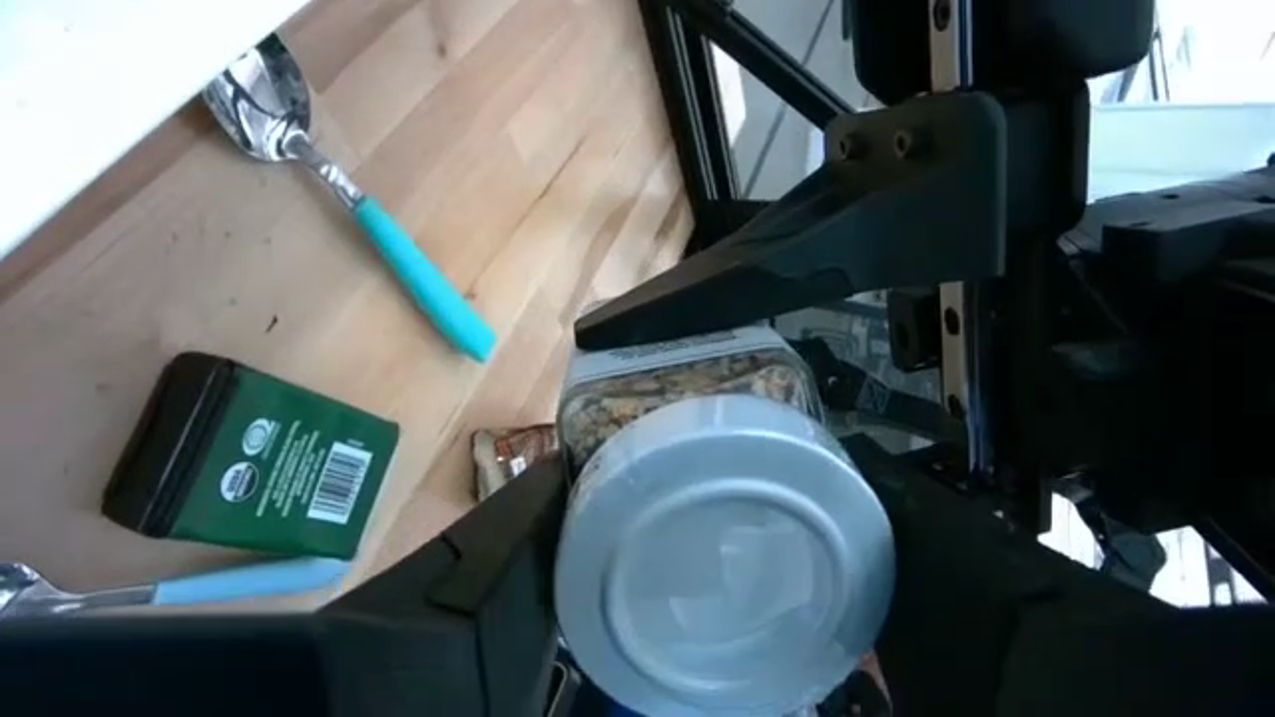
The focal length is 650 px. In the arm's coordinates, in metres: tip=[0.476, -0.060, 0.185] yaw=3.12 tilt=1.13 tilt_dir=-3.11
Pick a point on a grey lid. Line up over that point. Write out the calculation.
Grey lid: pixel (722, 568)
Spot straight below the gripper: (81, 346)
Gap right in the picture ≈ -0.027 m, ignoring height (the point only appears right of the landing spot because of the viewpoint)
Gap up in the picture ≈ 0.002 m
Picture right, in the arm's axes = (cos(yaw), sin(yaw)) = (cos(3.12), sin(3.12)) = (-1.000, 0.022)
Picture up, in the arm's axes = (-sin(yaw), cos(yaw)) = (-0.022, -1.000)
Move = gap right · picture right + gap up · picture up = -0.027 · (-1.000, 0.022) + 0.002 · (-0.022, -1.000) = (0.027, -0.003) m
New position = tip + move = (0.476, -0.060) + (0.027, -0.003) = (0.503, -0.063) m
Distance to move = √(0.027² + (-0.003)²) = 0.027 m
Lined up before moving (within 0.02 m)? 0.027 ≥ 0.02, so no
